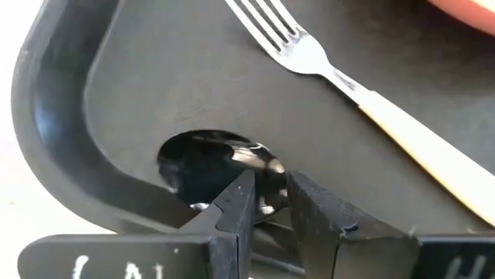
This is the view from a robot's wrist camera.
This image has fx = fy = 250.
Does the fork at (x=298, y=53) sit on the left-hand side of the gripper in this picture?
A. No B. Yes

A

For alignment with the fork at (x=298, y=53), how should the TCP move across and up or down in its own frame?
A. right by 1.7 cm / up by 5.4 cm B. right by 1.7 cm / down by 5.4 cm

A

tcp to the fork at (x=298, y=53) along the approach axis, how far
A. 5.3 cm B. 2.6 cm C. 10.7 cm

A

